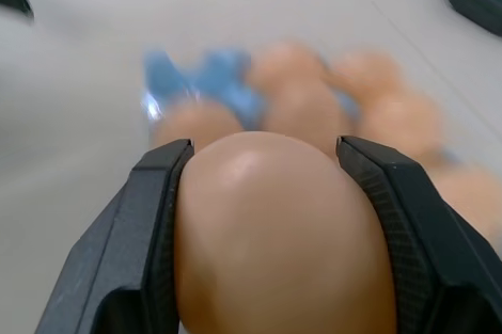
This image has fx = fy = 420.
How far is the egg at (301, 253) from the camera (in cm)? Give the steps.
Actual span: about 3.5 cm
Edge pixels: (174, 253), (388, 253)
Span in the image = 388 - 174 = 214 px
Depth = focal length * actual span / span in the image = 420 * 3.5 / 214 = 6.9 cm
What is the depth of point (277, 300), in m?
0.06
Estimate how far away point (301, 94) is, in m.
0.20
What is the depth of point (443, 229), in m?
0.06
